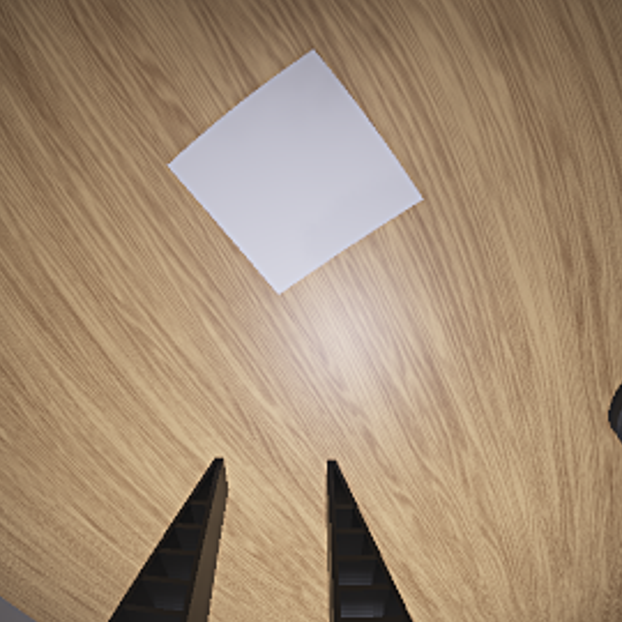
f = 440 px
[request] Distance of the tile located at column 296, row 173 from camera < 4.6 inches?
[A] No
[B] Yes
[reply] [A]
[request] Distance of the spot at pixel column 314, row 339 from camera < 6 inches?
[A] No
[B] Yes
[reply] [A]
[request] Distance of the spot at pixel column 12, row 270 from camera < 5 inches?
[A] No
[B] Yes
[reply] [A]
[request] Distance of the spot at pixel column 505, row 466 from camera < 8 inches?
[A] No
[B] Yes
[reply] [A]
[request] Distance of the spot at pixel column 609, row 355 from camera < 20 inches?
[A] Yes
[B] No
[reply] [A]
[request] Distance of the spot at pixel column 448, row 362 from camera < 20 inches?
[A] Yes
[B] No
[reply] [A]
